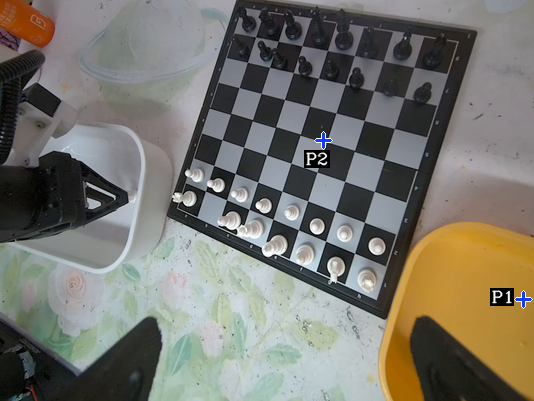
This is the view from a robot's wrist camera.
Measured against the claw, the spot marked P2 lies right.
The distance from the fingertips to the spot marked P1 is 0.266 meters.
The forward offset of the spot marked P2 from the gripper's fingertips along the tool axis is 0.218 meters.
